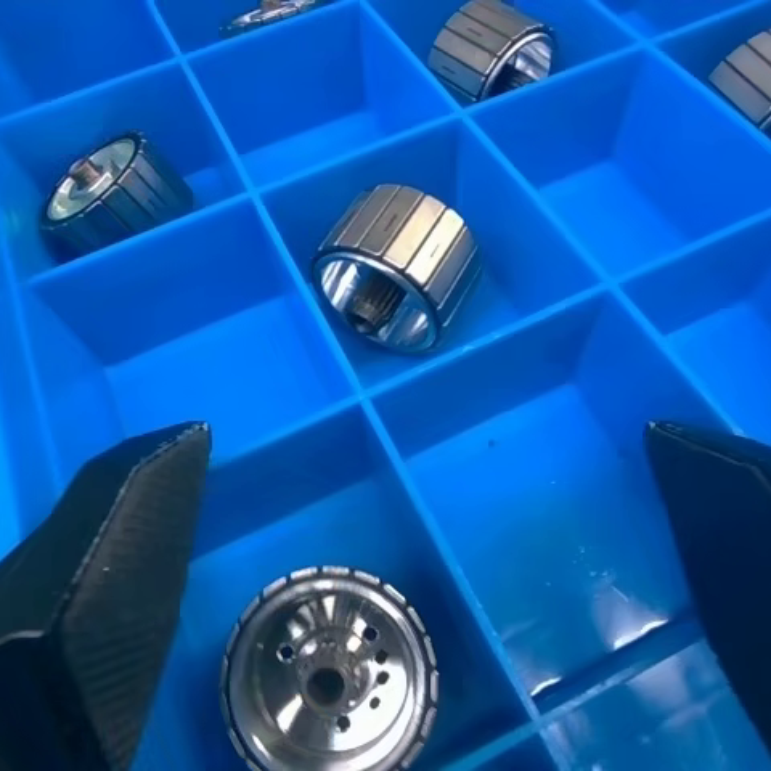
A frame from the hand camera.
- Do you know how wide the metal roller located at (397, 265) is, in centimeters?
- It measures about 3.3 centimeters.
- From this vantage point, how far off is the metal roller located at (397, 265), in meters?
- I'd say 0.132 meters.
